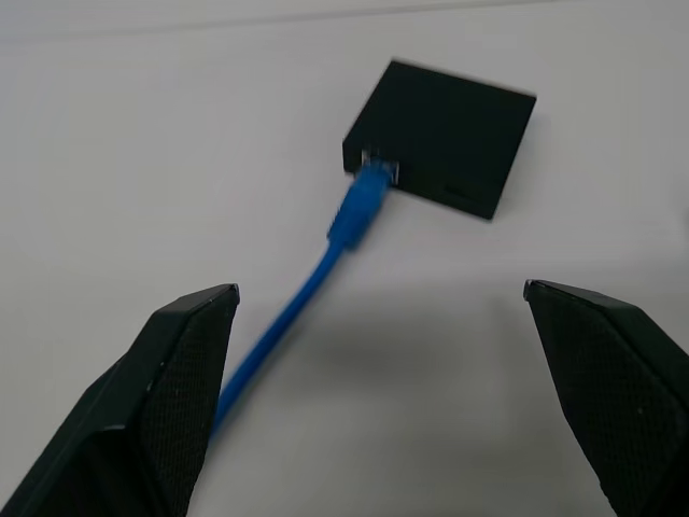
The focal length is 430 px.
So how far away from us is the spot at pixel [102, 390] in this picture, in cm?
About 6.0 centimeters from the camera.
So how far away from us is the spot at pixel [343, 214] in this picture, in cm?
About 13.5 centimeters from the camera.
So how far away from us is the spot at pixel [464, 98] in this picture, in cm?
About 14.8 centimeters from the camera.
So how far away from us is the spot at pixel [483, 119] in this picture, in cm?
About 14.3 centimeters from the camera.
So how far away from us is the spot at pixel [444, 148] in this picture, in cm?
About 13.8 centimeters from the camera.
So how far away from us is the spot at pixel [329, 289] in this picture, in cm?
About 13.2 centimeters from the camera.
